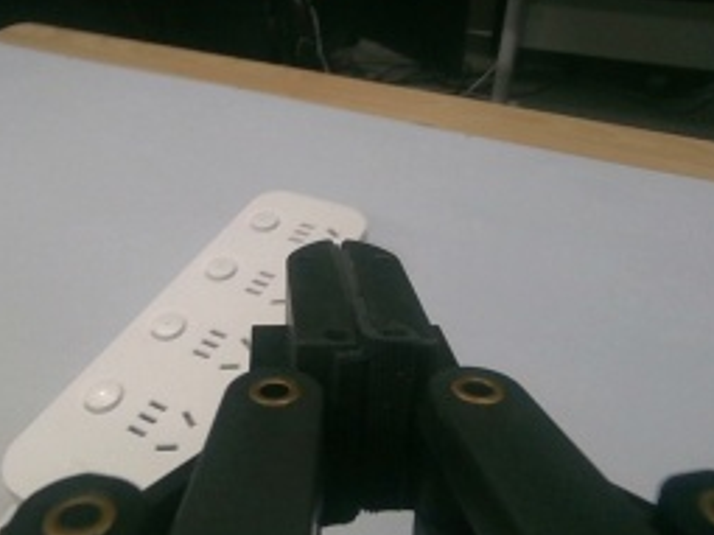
Input: From this vantage point, how far off is the surface at (79, 253) in cm?
Output: 34.9
Input: Which is nearer to the camera, would you say: the surface at (712, 40) or the surface at (645, 180)?
Output: surface at (645, 180)
Input: Find the depth of the surface at (533, 152). I need it in cm.
Output: 45.5
Input: Please tell me the depth of the surface at (684, 79) as seen from the camera. I need it in cm.
Output: 193.4
Input: Is it the surface at (135, 396) or the surface at (474, 371) that's farther from the camera?
Output: surface at (135, 396)
Input: Find the distance between the surface at (79, 253) and the surface at (712, 40). I need it in cm.
Output: 183.3
Input: Please estimate how far the surface at (645, 180) lies from the surface at (533, 152). I need it in cm.
Output: 7.3
Input: Distance, the surface at (474, 371) to the surface at (684, 79) in cm?
Output: 216.1
